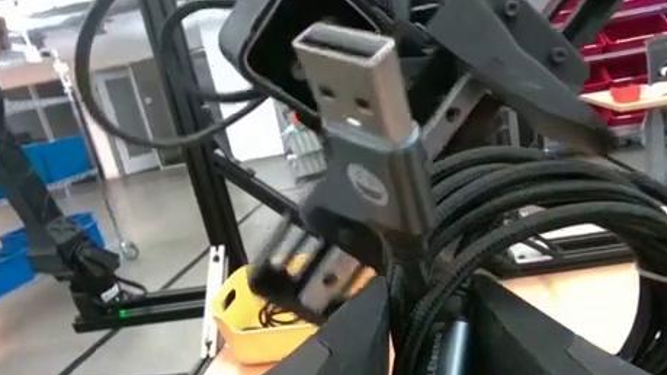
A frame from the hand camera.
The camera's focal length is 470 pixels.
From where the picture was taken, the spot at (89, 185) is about 4.17 metres away.
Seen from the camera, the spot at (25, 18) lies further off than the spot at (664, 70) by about 1.91 metres.
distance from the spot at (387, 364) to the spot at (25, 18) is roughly 4.89 metres
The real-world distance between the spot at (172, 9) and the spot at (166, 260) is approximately 3.11 metres.
